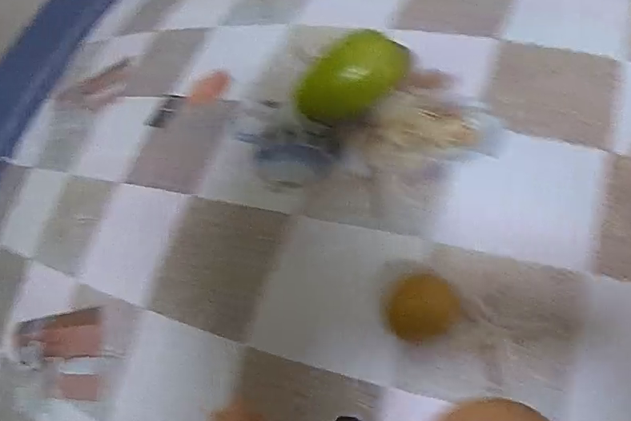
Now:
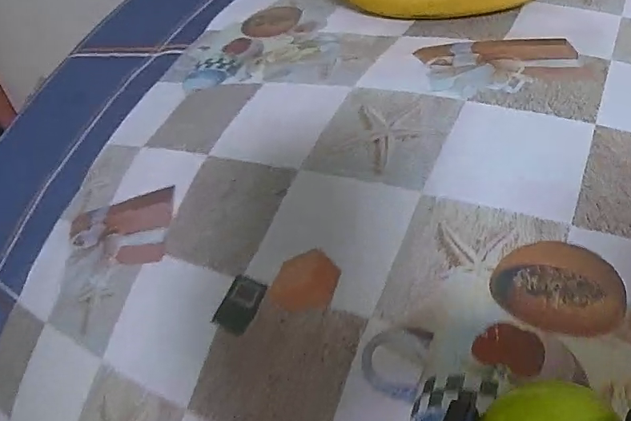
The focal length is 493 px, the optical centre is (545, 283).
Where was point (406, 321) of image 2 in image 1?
[263, 97]
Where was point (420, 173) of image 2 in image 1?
[292, 13]
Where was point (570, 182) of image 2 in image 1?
[392, 4]
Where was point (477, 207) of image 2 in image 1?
[324, 27]
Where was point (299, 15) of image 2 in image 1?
out of view
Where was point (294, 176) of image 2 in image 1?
[211, 31]
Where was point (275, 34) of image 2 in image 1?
out of view
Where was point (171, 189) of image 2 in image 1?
[129, 57]
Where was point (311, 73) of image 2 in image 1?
out of view
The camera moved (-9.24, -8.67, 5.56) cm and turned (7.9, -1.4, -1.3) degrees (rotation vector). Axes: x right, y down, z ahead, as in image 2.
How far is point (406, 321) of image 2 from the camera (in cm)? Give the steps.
Match in image 1: (263, 97)
Lens distortion: too large to triangulate
Estimated depth ≈ 18.2 cm
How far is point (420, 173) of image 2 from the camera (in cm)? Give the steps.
Match in image 1: (292, 13)
Lens distortion: too large to triangulate
Estimated depth ≈ 21.5 cm
